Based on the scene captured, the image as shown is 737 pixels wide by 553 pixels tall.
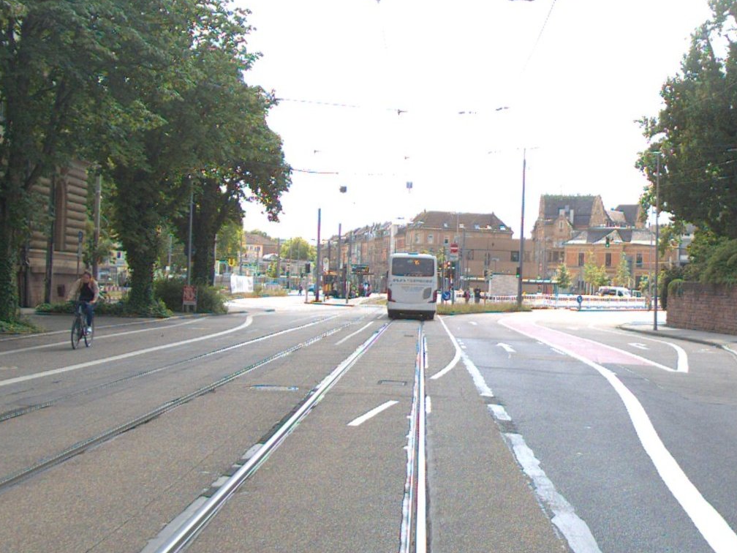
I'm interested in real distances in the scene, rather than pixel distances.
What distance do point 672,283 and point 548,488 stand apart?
57.4 m

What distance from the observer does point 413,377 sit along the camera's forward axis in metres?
20.1

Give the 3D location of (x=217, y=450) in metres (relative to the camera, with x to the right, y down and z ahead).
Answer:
(-1.38, 1.53, 11.13)

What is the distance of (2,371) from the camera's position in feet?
66.7

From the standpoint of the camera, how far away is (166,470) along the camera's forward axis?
9.90 meters

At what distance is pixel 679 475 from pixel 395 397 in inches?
245

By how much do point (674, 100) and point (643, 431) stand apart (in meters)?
53.8

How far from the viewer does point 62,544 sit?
7.18 metres

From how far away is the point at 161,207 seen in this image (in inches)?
1992

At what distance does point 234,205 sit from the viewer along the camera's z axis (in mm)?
60027

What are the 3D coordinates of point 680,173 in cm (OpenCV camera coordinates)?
(1738, -546, 6446)

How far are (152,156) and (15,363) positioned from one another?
89.3ft

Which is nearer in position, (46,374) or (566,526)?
(566,526)

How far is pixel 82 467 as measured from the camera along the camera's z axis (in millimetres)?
9965

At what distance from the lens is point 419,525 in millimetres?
8029

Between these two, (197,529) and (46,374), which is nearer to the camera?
(197,529)

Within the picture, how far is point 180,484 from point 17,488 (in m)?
1.17

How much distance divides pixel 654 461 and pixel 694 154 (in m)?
54.3

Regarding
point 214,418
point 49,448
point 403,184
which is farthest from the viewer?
point 403,184

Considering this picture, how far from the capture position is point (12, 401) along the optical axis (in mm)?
15277

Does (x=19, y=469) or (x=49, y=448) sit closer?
(x=19, y=469)

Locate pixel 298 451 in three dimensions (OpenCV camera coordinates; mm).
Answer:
(-642, 1550, 11113)

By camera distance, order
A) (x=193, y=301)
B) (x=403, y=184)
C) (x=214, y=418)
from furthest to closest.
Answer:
(x=193, y=301)
(x=403, y=184)
(x=214, y=418)
